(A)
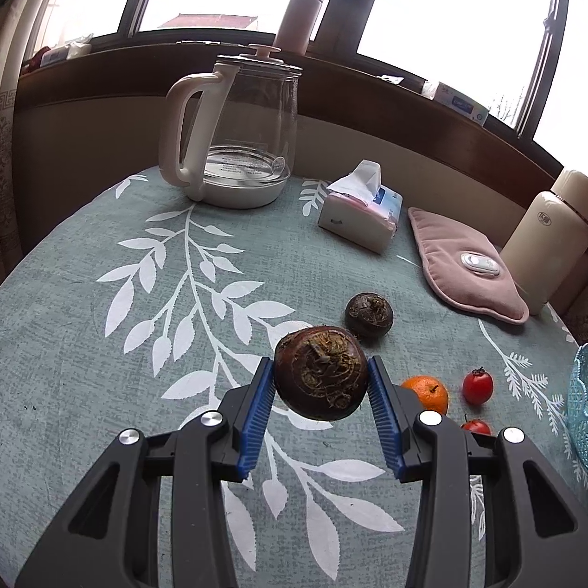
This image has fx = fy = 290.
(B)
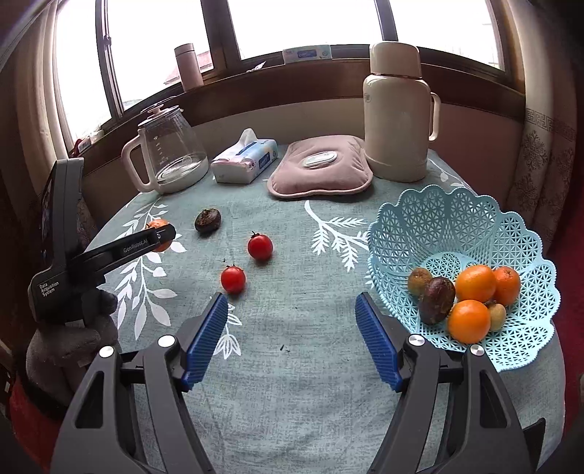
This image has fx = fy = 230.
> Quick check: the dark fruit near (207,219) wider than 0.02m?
yes
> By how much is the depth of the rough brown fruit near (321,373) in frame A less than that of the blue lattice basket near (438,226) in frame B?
0.12m
